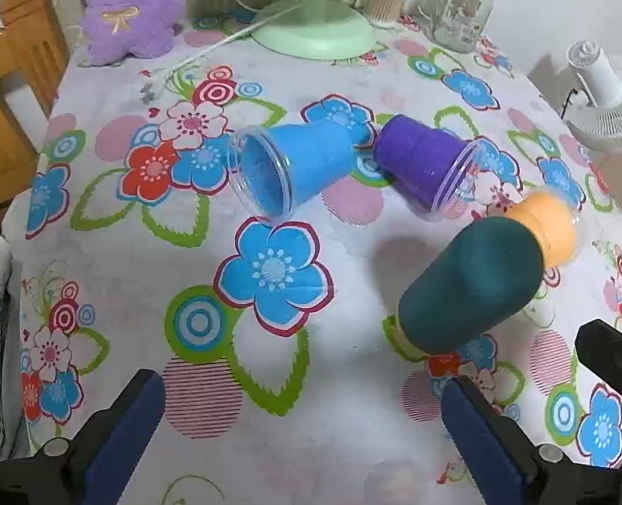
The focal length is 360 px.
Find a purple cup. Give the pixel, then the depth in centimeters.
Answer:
(430, 162), 26.4 centimeters

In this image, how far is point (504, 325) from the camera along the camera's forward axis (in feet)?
0.88

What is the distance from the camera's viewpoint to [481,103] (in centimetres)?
41.0

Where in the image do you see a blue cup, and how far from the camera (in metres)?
[294,167], 0.237 metres

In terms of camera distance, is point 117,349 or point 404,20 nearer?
point 117,349

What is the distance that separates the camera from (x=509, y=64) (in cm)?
49.6

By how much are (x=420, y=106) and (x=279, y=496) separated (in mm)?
411

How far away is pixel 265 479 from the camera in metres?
0.20

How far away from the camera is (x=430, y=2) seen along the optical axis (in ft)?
1.44

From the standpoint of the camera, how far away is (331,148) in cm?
26.1

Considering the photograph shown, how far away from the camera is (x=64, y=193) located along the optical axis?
277 millimetres

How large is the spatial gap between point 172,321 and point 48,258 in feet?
0.44

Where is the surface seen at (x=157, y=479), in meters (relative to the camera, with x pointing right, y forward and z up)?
(-0.102, 0.185, -0.149)

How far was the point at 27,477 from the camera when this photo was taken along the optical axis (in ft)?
0.16

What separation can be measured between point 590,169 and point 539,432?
391 mm

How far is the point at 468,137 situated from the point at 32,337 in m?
0.47

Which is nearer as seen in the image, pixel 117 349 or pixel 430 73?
pixel 117 349

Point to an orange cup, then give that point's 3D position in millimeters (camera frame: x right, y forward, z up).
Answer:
[544,227], at (189, 244, 23)

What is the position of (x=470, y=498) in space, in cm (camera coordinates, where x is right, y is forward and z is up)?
(12.1, 19.9, -18.0)

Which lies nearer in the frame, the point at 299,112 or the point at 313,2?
the point at 299,112
